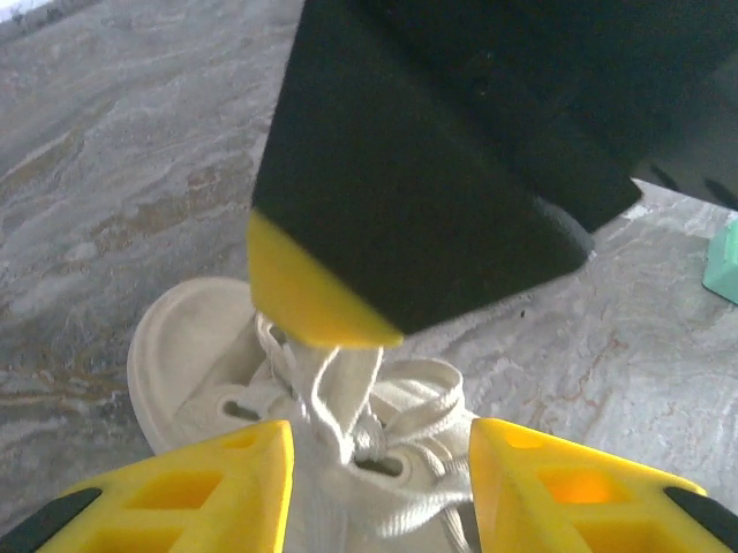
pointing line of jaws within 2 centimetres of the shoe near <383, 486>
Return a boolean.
false
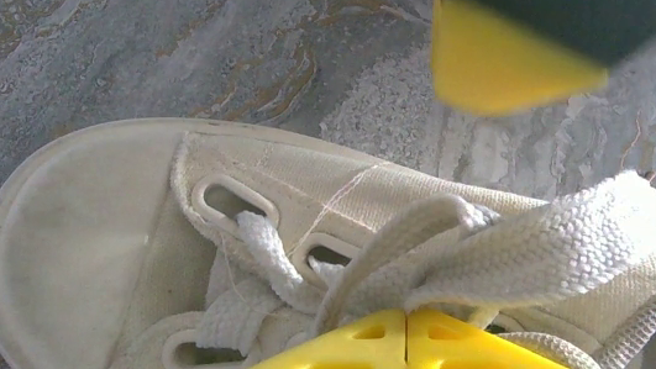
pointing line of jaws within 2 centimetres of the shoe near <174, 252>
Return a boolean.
false
